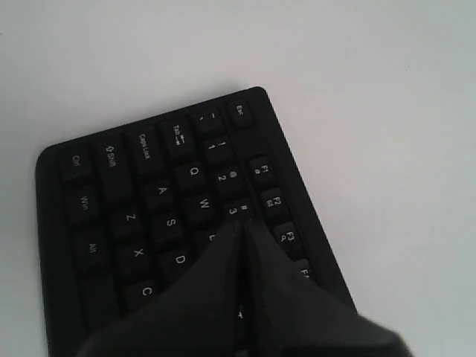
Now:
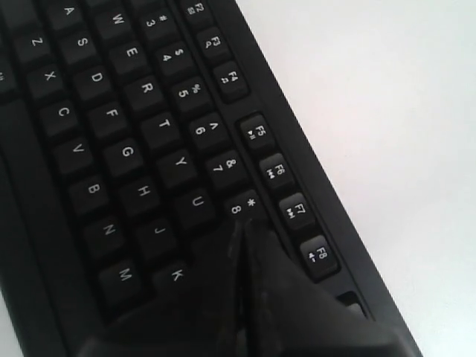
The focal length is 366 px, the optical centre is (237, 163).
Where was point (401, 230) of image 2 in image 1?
out of view
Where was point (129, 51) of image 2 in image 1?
[210, 236]
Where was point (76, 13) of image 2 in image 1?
[167, 193]
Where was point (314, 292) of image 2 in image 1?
on the gripper
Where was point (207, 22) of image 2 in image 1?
[282, 215]
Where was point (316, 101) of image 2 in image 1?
[375, 291]
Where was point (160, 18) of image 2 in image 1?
[241, 207]
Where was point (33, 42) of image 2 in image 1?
[127, 217]
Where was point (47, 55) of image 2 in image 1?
[138, 232]
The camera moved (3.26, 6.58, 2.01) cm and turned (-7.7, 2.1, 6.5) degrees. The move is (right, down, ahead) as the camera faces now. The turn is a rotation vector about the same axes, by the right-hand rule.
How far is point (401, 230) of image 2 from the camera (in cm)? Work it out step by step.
Match in image 1: out of view, so can't triangulate
Depth ≈ 17.7 cm
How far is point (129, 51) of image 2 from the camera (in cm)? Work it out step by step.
Match in image 1: (210, 236)
Lens distortion: small
With the camera's turn undone = (210, 236) rotated by (7.7, -2.1, -6.5) degrees = (203, 189)
Parallax in y = 189 − 51 = 138 px
Pixels from centre = 189 − 163 = 26 px
Depth = (focal length × move down − pixels from centre × move ahead) ÷ parallax = (366 × 6.58 − 26 × 2.01) ÷ 138 = (2408.28 − 52.26) ÷ 138 = 2356.02 ÷ 138 = 17.1 cm
